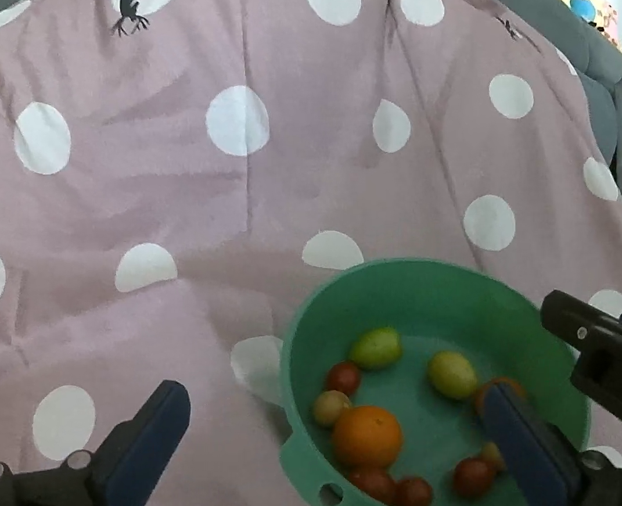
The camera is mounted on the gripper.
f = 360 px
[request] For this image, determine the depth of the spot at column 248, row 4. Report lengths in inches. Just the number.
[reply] 11.4
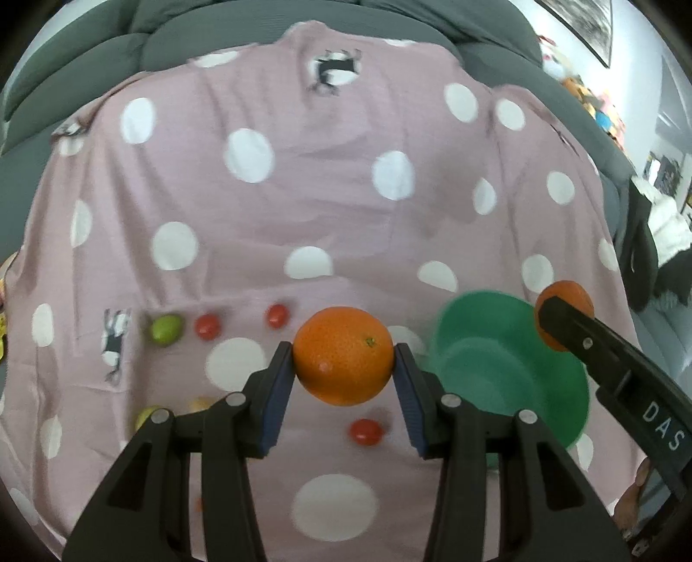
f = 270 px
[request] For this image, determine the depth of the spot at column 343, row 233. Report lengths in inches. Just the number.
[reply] 15.0
